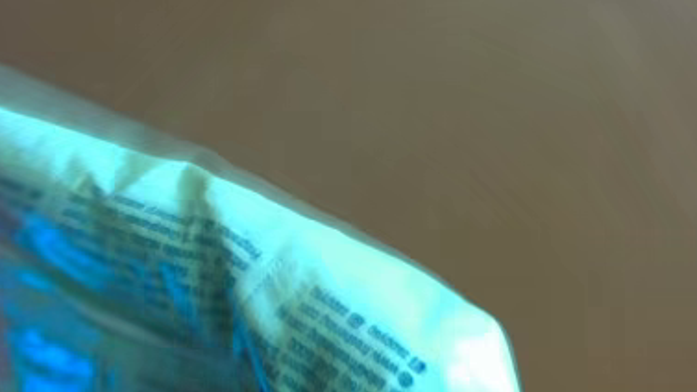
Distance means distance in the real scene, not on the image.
### The spot at pixel x=564, y=222 is how far from the spot at pixel x=165, y=154?
14.3 cm

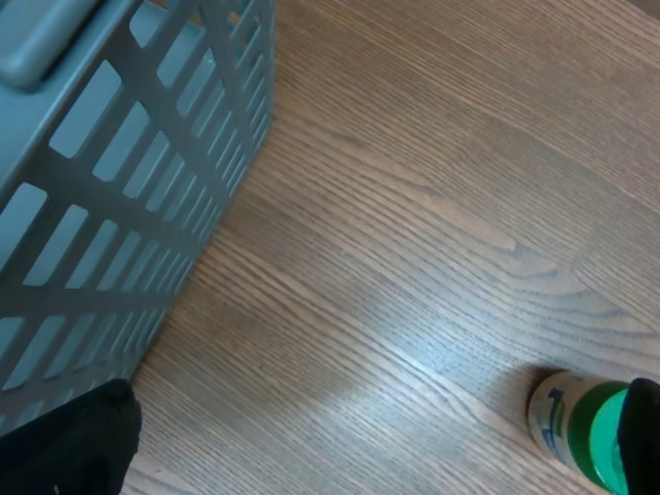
### The spot at pixel x=633, y=55 is how far from the spot at pixel x=158, y=399?
48.7 cm

